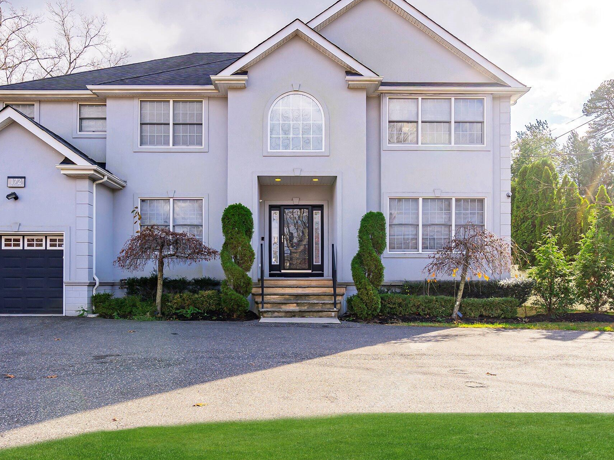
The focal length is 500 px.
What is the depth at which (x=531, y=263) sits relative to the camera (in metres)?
24.2

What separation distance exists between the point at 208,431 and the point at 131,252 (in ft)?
29.9

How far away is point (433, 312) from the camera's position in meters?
13.2

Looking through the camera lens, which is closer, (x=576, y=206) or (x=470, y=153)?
(x=470, y=153)

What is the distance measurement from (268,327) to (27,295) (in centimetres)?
698

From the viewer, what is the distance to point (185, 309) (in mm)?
12771

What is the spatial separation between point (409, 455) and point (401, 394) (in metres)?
2.35

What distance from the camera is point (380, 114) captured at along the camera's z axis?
49.8 feet

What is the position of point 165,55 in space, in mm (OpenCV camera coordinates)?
(-7185, -8826, 25339)

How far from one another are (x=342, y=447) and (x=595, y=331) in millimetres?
10048

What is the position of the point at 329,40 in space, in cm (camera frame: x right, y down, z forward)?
(66, -575, 1533)

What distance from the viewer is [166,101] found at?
1506cm

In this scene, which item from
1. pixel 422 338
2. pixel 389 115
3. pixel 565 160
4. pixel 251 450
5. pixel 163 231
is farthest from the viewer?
pixel 565 160

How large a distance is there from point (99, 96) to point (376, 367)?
12.1 meters

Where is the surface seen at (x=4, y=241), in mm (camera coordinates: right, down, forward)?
(-8248, 317, 13470)

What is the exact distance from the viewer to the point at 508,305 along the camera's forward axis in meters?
13.4

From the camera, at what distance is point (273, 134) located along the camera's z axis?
47.5 ft

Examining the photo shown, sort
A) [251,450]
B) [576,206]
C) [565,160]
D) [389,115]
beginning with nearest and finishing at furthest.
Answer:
[251,450] → [389,115] → [576,206] → [565,160]

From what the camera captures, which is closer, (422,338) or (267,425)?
(267,425)

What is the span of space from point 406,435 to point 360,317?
8894mm

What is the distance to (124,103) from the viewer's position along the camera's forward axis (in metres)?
15.0

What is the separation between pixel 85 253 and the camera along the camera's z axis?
13.2 metres

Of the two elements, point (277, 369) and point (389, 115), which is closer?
point (277, 369)
